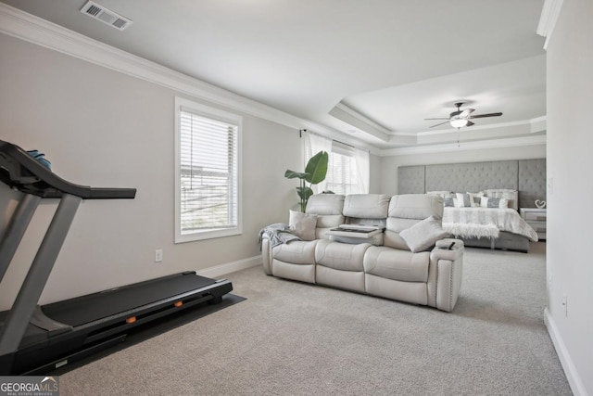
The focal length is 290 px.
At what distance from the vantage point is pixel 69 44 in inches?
100.0

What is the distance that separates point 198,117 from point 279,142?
4.90 feet

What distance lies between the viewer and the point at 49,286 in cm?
240

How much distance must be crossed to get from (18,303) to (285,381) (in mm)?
1503

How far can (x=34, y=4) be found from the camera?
2.16 meters

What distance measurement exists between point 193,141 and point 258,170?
1131 millimetres

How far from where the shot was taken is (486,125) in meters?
6.90

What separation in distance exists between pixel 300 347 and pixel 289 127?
377cm

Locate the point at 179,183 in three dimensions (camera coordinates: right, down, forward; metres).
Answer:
(-1.36, -0.17, 3.40)

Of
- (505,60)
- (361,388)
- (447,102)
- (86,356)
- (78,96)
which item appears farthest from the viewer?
(447,102)

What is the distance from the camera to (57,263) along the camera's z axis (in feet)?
8.04

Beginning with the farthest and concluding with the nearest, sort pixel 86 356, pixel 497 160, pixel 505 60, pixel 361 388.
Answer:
1. pixel 497 160
2. pixel 505 60
3. pixel 86 356
4. pixel 361 388

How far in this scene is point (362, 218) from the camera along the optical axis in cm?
385

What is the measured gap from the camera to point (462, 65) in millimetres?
3258

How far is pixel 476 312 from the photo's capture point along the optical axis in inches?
104

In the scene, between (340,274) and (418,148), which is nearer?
(340,274)

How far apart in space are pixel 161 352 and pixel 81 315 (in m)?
0.65

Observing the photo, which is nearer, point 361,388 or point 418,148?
point 361,388

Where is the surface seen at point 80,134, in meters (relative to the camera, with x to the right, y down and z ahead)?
(-1.93, -0.56, 2.61)

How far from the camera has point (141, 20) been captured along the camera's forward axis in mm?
2375

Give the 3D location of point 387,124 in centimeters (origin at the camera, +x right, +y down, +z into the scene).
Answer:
(214, -172, 688)

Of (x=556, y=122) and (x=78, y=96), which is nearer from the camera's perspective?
(x=556, y=122)

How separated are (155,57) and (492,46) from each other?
334cm
